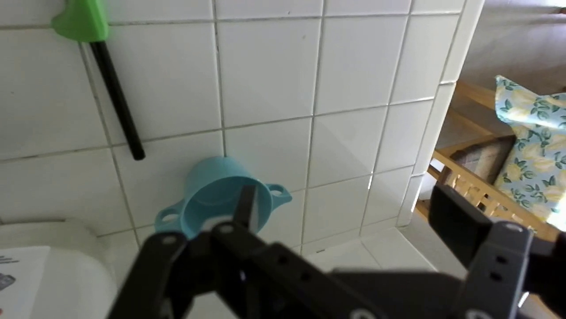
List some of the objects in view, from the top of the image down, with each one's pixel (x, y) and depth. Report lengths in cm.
green and black spatula: [82, 21], 24.4 cm
floral cushion: [533, 173], 139.4 cm
blue plastic cup: [213, 187], 38.4 cm
wooden chair: [482, 194], 135.7 cm
white plastic container: [63, 270], 28.3 cm

